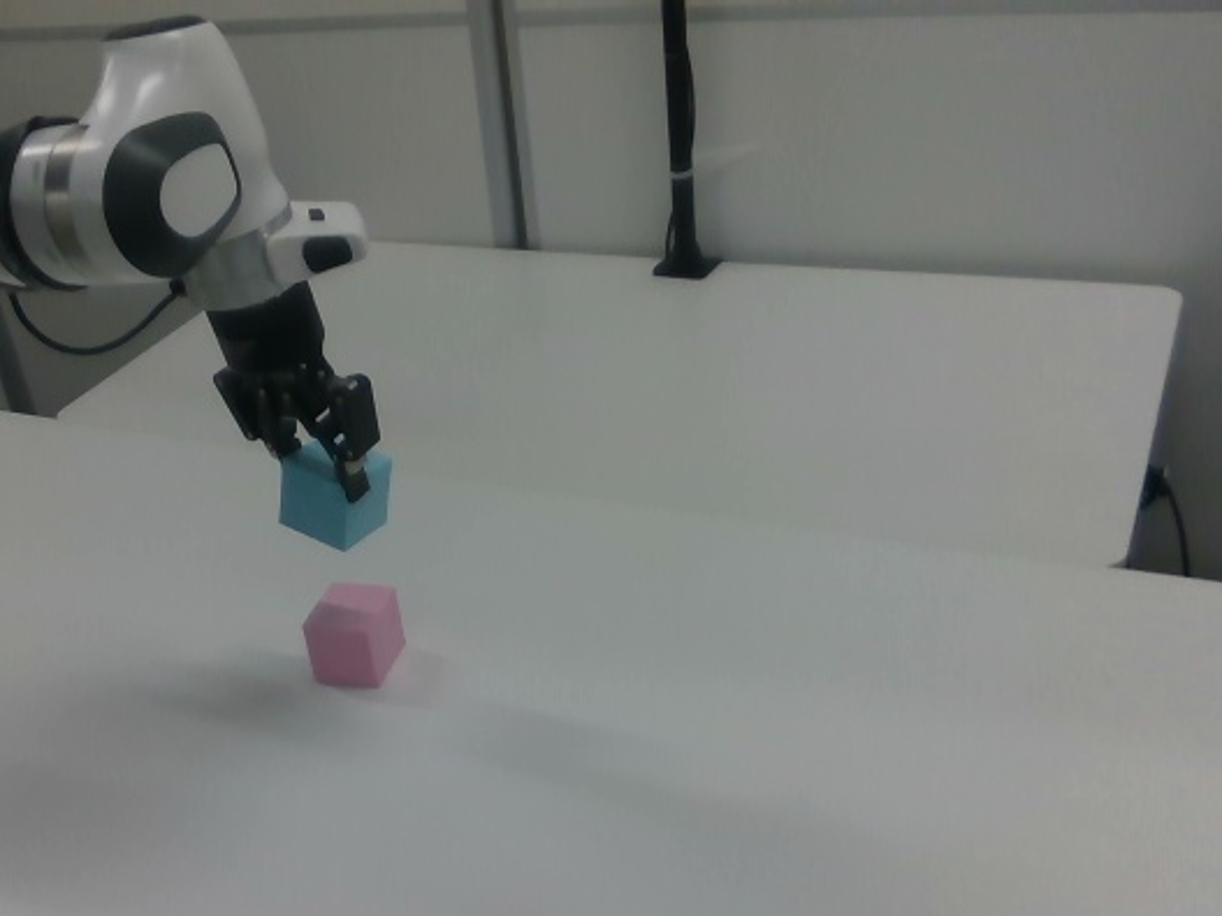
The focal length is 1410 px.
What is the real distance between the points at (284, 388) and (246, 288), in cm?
9.2
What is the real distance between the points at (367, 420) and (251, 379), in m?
0.10
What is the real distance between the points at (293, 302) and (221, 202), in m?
0.12
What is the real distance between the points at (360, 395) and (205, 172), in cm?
20.4
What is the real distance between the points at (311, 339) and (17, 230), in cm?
21.8
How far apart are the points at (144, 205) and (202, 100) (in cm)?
9.5
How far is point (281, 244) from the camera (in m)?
0.94
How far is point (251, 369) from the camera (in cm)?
98.6
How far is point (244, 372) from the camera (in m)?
0.99
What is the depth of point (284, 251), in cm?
93.8
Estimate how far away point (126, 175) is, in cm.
81.7
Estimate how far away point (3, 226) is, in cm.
85.5
